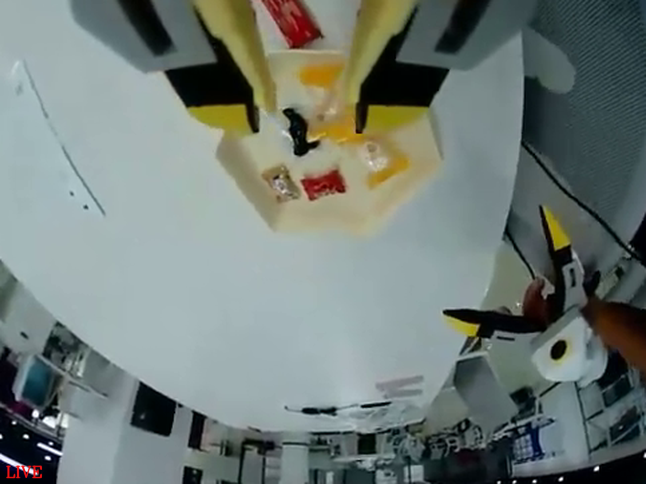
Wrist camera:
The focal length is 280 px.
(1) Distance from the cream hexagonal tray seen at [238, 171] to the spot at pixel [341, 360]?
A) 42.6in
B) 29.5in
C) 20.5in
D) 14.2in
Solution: C
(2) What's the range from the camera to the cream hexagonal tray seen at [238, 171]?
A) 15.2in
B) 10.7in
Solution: B
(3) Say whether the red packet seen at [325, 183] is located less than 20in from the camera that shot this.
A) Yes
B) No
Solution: A
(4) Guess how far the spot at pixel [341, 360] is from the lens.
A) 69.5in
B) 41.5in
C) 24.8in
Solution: C
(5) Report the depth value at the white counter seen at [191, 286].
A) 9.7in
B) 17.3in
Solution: B
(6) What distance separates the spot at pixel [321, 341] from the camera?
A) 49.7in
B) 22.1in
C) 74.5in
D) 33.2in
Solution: B
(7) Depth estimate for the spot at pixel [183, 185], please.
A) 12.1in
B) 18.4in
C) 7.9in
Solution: A
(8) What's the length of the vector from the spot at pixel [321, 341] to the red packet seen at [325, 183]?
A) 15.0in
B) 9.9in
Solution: A
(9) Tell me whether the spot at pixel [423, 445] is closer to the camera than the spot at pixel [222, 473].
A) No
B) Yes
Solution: A
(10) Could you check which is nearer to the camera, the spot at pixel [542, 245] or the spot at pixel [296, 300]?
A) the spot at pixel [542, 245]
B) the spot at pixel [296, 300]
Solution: A
